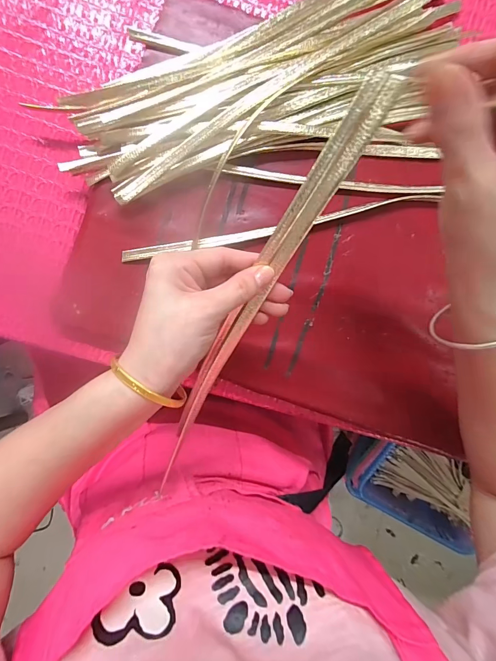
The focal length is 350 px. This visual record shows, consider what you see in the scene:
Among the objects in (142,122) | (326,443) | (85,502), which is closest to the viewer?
(142,122)

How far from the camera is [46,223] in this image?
295mm

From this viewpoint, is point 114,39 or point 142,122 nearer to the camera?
point 142,122

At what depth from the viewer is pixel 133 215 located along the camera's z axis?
0.288m

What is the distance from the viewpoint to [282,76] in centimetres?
26.3

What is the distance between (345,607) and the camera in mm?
213

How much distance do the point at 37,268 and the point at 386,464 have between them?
99.3 cm

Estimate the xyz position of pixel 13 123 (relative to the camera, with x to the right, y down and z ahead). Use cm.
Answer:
(-21.8, -19.4, 28.1)

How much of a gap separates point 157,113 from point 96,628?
1.112 ft

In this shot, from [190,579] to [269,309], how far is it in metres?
0.173

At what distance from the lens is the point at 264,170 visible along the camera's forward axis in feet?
0.963

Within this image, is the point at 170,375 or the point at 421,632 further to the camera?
the point at 421,632

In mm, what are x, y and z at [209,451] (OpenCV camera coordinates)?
(-44, 123, 374)

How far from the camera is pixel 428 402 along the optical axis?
0.345m

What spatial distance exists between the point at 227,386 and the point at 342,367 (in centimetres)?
10.8

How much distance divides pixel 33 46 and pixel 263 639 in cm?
47.6

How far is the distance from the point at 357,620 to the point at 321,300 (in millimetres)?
213

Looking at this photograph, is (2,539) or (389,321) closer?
(2,539)

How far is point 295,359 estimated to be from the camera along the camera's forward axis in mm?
320

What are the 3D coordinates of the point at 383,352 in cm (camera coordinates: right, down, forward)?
(12.0, 1.6, 33.7)

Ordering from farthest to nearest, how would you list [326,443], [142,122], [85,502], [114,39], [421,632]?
1. [326,443]
2. [85,502]
3. [114,39]
4. [142,122]
5. [421,632]

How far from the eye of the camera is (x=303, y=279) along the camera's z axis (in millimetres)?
314

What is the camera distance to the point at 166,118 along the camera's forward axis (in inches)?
10.16
